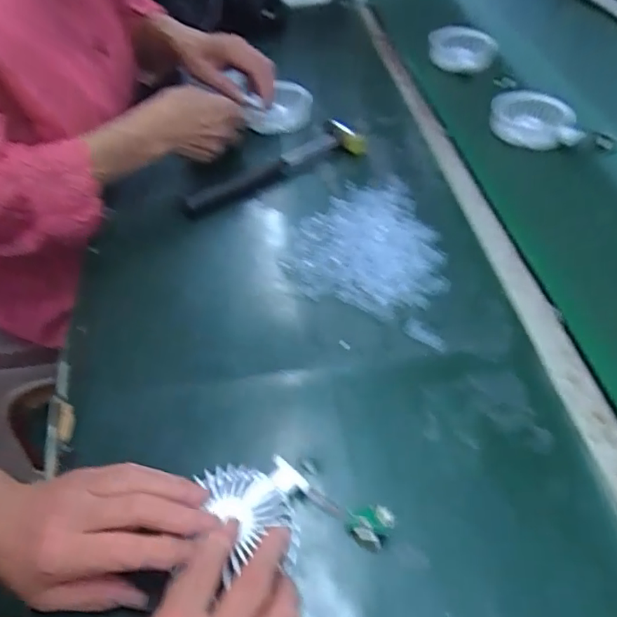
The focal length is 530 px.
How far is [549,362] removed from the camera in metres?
0.463

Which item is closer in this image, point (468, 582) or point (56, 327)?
point (468, 582)

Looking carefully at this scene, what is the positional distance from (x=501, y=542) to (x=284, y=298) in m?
0.274

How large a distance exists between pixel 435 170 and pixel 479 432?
342mm

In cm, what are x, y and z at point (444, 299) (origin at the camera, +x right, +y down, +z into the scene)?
(12.7, -0.8, 50.3)

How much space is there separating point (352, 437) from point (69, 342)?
271 millimetres

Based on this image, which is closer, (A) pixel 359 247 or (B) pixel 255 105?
(A) pixel 359 247

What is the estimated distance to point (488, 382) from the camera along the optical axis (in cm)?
44.3

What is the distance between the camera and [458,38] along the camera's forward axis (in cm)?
83.9

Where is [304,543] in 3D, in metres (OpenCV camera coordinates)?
(-0.003, 0.159, 0.358)

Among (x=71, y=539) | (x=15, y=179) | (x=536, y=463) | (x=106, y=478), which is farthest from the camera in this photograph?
(x=15, y=179)

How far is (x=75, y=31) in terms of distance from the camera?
0.565 m

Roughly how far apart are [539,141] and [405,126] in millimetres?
169

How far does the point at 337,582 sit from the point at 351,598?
1.3 centimetres

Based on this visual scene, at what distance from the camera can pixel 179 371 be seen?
466mm

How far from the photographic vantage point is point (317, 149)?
66.8 centimetres

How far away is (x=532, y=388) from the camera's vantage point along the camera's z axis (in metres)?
0.443

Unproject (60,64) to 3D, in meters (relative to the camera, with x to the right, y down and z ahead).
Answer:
(-0.255, -0.251, 0.545)

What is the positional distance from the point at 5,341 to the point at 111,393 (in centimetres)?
39.3

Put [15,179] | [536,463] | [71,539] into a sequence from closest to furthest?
[71,539] → [536,463] → [15,179]

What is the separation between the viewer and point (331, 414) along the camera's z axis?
0.426m

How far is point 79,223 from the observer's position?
0.531 meters

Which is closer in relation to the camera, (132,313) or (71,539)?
(71,539)
